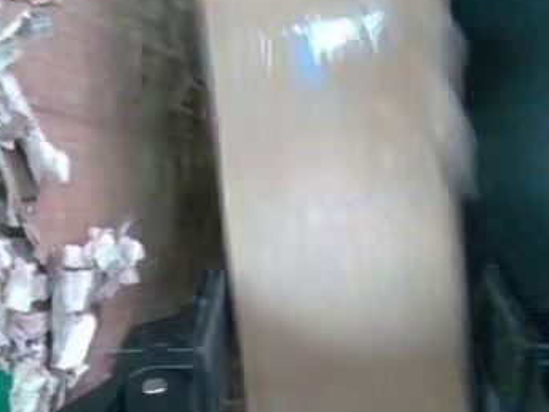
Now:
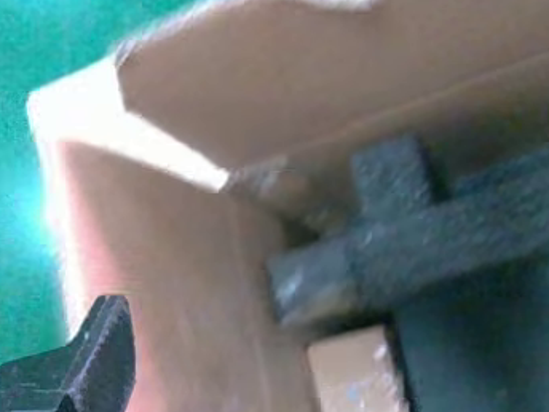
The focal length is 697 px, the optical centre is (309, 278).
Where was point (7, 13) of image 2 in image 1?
out of view
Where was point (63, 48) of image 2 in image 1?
out of view
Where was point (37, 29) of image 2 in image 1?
out of view
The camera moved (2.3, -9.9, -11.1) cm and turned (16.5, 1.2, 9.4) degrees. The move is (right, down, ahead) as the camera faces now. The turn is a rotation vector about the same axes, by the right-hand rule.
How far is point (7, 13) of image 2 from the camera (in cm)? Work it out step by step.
In image 1: out of view, so can't triangulate
Estimated depth ~ 47.1 cm
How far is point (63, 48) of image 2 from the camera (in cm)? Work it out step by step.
In image 1: out of view, so can't triangulate
Estimated depth ~ 45.9 cm
